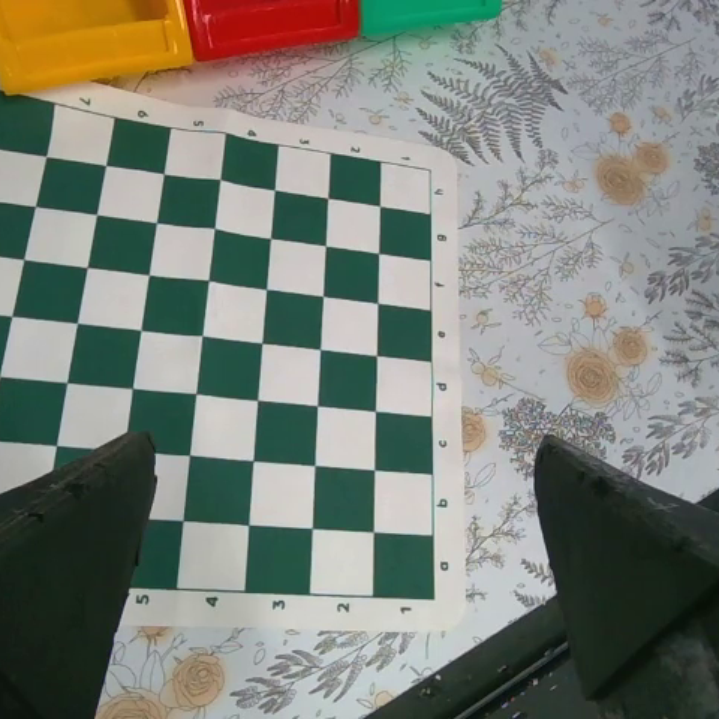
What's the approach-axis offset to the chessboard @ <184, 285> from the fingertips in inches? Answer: 8.5 inches
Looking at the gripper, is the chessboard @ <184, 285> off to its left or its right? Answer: left
